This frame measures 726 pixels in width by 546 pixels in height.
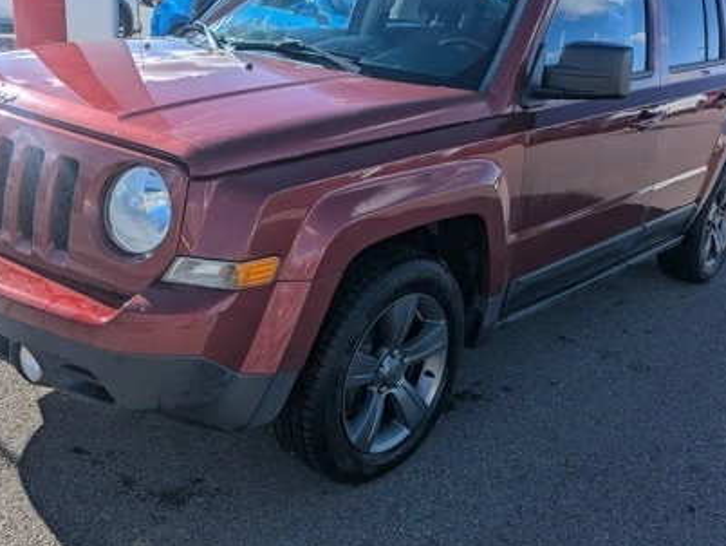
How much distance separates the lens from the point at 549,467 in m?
3.24

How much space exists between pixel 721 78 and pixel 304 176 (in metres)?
3.31

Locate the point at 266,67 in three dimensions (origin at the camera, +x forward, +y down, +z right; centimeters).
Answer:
(311, -78, -37)

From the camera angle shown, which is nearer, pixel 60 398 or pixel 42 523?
pixel 42 523

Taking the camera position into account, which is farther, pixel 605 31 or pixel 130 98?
pixel 605 31

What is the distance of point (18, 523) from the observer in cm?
268

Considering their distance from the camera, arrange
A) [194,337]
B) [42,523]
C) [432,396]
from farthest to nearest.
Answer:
[432,396]
[42,523]
[194,337]

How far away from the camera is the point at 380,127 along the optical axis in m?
2.61

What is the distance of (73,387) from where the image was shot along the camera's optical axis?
239cm

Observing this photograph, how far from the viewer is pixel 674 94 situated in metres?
4.12

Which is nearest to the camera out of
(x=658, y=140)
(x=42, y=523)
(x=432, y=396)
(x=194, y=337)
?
(x=194, y=337)

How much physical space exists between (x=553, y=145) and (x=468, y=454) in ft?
4.20

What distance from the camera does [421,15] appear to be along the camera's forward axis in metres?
3.38

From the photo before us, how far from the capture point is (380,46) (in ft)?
10.9

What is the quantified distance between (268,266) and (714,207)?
3.90m

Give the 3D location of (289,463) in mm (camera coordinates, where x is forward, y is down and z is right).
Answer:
(3117, 717, -276)

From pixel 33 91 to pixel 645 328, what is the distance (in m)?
3.48

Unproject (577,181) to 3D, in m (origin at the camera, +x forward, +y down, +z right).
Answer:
(3.53, -0.39, 0.92)

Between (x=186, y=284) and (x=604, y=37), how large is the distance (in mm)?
2301

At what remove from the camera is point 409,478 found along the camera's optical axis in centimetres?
310

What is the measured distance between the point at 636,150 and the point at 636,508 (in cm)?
172

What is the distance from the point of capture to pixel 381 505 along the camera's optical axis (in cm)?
293

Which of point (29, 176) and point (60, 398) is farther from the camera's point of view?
point (60, 398)
